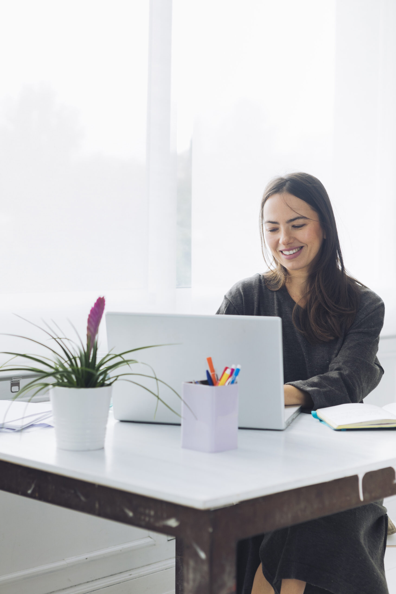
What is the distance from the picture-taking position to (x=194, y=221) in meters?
2.01

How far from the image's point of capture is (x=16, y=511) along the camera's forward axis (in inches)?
59.9

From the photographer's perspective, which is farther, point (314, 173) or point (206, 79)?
point (314, 173)

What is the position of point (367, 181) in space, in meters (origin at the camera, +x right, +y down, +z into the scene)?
(0.81, -0.55, 2.65)

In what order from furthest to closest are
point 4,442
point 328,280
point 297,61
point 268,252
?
point 297,61 > point 268,252 > point 328,280 > point 4,442

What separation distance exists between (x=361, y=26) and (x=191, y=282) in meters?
1.58

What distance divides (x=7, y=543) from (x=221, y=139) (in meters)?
1.50

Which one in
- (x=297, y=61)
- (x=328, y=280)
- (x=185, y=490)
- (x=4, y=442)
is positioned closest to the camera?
(x=185, y=490)

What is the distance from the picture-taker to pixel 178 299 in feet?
6.54

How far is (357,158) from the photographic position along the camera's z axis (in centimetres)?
260

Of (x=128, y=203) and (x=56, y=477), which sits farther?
(x=128, y=203)

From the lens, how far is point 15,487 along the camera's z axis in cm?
84

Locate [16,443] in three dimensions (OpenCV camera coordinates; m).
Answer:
(-0.30, 0.24, 0.92)

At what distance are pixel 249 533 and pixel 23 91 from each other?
1.37 metres

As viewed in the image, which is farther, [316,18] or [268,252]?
[316,18]

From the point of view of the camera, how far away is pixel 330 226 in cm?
164

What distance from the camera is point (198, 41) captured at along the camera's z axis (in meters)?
2.01

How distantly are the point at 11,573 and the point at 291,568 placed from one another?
834mm

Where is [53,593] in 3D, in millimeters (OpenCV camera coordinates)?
(-413, 846, 1587)

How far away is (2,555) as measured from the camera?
4.94ft

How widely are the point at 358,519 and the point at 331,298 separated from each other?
64 centimetres

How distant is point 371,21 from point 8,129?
1952 millimetres

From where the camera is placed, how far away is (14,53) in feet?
5.14
